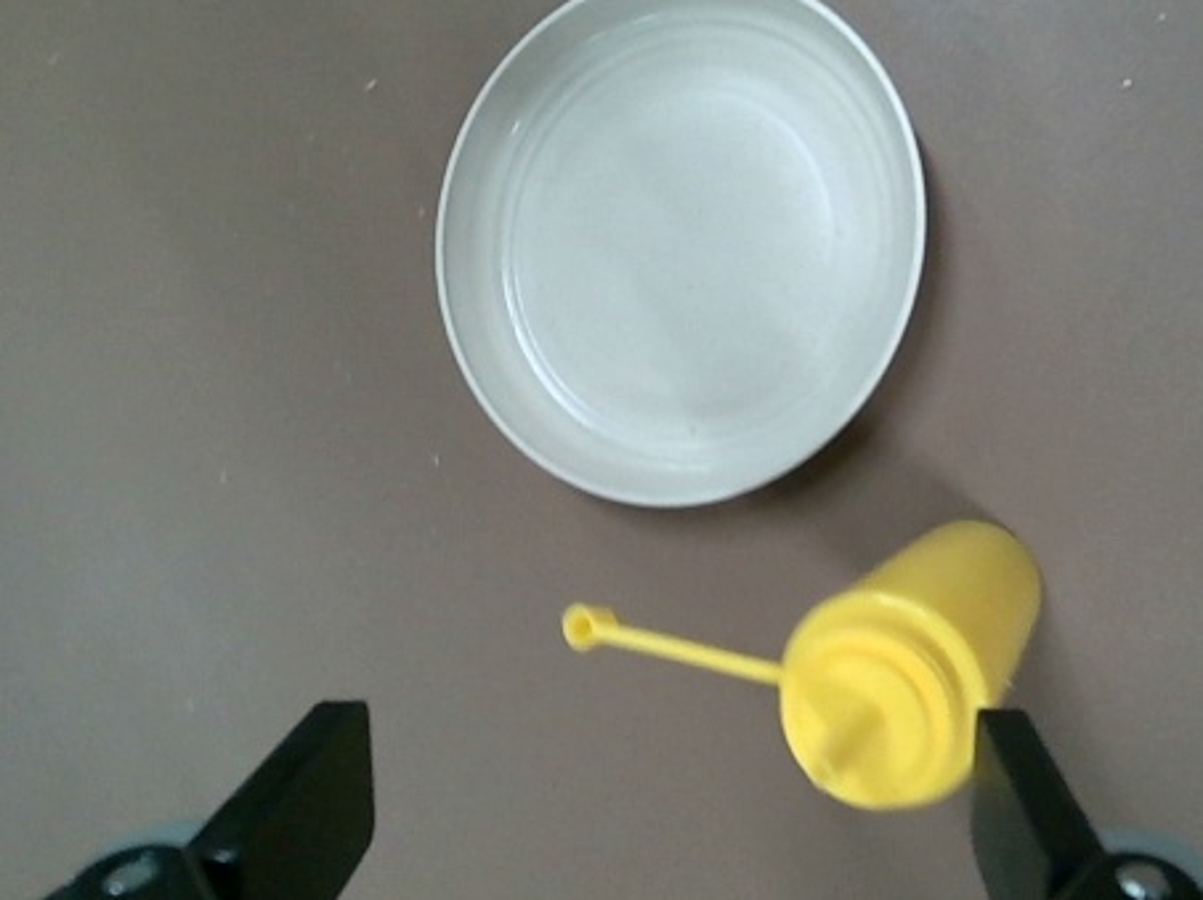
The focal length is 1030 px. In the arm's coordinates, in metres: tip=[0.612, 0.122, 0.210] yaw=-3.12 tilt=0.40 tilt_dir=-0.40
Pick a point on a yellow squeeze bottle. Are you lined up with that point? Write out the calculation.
Yellow squeeze bottle: pixel (888, 670)
Spot straight below the gripper: (807, 639)
Error right in the picture ≈ 0.019 m
Error up in the picture ≈ -0.004 m
Picture right, in the arm's axes = (cos(yaw), sin(yaw)) = (cos(-3.12), sin(-3.12)) = (-1.000, -0.022)
Picture up, in the arm's axes = (-sin(yaw), cos(yaw)) = (0.022, -1.000)
Move = error right × picture right + error up × picture up = 0.019 × (-1.000, -0.022) + (-0.004) × (0.022, -1.000) = (-0.019, 0.004) m
Target = tip + move = (0.612, 0.122) + (-0.019, 0.004) = (0.593, 0.126) m
Distance to move = √((-0.019)² + 0.004²) = 0.019 m
Lined up (within 0.02 m)? 0.019 < 0.02, so yes
